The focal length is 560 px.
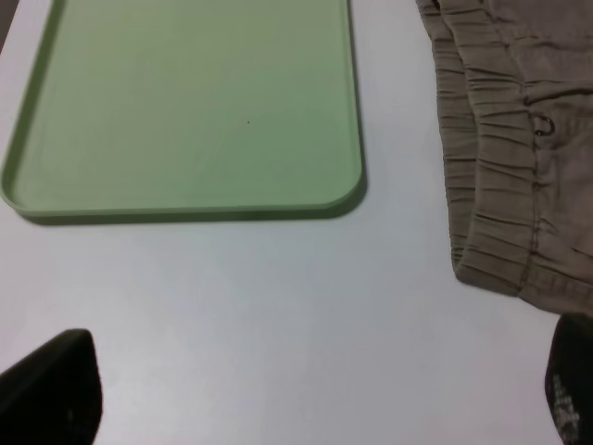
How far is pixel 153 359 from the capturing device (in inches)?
13.64

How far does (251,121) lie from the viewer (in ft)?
1.42

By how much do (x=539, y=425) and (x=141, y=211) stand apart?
0.928 feet

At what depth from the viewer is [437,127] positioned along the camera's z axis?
43.4cm

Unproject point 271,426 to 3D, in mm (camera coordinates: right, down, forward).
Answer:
(-14, 118, 325)

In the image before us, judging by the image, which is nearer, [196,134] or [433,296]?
[433,296]

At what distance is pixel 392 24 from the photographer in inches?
19.36

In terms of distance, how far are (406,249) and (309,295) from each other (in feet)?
0.24

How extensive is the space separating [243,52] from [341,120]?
10.6cm

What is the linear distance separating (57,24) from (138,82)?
0.10 metres

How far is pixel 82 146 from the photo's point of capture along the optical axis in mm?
425

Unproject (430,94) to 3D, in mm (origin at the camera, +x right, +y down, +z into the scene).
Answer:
(107, -100, 451)

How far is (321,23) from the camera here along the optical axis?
48.5 cm

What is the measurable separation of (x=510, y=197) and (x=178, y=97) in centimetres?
25.8

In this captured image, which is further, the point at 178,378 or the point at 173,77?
the point at 173,77

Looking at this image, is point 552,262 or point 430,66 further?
point 430,66

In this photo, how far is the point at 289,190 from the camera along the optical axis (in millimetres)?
402

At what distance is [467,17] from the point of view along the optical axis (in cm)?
45.9

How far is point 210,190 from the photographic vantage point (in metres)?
0.40

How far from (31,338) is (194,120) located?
0.19 meters

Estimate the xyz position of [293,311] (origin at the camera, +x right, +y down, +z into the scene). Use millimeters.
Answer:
(-2, 58, 361)
